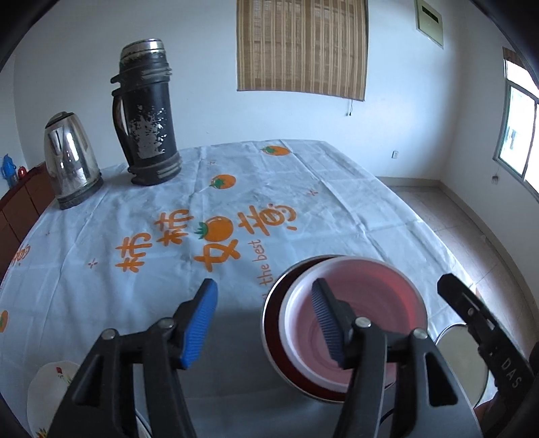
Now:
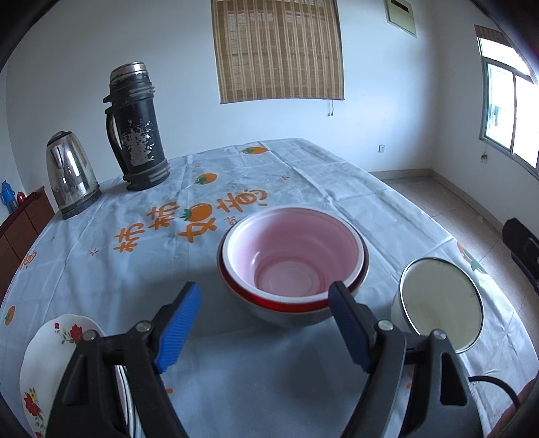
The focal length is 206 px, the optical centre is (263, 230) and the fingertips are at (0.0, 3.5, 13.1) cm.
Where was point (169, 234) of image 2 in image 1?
[182, 255]
